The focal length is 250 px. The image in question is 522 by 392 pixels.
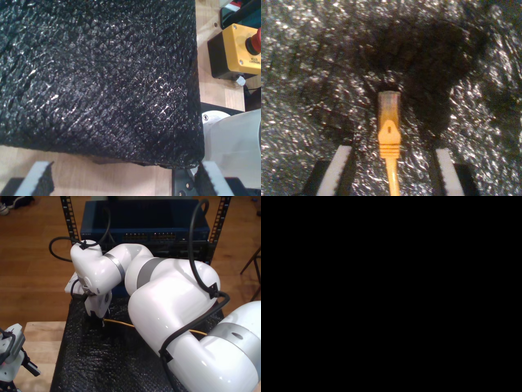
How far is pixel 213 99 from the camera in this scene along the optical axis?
39.9 cm

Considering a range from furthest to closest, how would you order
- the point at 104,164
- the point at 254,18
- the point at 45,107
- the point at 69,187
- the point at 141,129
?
the point at 254,18 > the point at 104,164 > the point at 69,187 > the point at 141,129 > the point at 45,107

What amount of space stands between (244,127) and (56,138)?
20.4cm

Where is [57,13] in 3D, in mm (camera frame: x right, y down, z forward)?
(-68, -80, 230)

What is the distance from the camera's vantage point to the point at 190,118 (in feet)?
0.838

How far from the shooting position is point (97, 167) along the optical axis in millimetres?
298

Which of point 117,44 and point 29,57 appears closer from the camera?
point 29,57

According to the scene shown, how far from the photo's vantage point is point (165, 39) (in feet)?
0.911

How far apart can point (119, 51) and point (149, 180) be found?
172mm

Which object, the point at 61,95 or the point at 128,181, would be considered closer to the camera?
the point at 61,95

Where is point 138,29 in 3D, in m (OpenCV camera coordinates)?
(0.008, -0.075, 0.265)

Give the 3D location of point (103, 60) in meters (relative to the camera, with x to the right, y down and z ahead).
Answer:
(-0.026, -0.037, 0.233)

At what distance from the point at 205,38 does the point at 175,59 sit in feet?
0.605

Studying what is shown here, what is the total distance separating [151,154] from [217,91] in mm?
226

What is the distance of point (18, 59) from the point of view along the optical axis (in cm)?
20.2

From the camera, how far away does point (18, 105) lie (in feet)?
0.632

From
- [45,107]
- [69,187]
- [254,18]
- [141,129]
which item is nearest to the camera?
[45,107]

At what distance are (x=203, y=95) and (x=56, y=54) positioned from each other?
0.254 m

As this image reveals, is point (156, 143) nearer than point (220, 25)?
Yes

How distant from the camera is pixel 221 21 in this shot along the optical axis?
452 millimetres

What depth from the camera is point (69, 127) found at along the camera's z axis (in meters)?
0.203

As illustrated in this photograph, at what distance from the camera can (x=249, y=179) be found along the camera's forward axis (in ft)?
0.870
